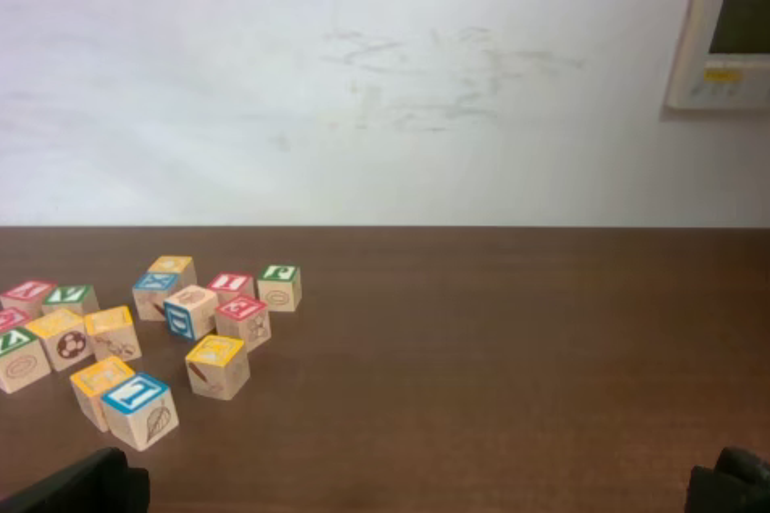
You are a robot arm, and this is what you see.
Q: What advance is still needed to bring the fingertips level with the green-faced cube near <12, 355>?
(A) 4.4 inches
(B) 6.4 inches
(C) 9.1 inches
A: C
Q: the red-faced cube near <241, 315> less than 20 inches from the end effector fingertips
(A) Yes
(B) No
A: A
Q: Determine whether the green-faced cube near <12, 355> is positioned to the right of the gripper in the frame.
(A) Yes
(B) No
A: B
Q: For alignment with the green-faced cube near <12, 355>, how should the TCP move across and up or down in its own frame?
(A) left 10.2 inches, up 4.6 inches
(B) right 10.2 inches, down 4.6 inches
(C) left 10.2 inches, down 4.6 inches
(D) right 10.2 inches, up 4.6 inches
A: C
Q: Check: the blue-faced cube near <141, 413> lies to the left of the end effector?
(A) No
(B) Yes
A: B
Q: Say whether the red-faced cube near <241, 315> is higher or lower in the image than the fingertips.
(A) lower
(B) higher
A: B
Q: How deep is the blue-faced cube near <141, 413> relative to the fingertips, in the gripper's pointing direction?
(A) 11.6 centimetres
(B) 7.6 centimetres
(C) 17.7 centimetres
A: C
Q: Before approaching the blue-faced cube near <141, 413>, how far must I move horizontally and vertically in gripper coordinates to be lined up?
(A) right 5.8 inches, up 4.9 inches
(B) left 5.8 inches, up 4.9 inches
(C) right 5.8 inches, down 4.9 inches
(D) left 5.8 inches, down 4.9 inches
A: D
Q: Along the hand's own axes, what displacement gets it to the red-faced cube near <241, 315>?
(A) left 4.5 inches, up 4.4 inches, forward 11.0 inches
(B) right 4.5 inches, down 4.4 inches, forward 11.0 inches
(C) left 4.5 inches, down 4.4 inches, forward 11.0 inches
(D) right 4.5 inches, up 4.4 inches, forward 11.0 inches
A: C
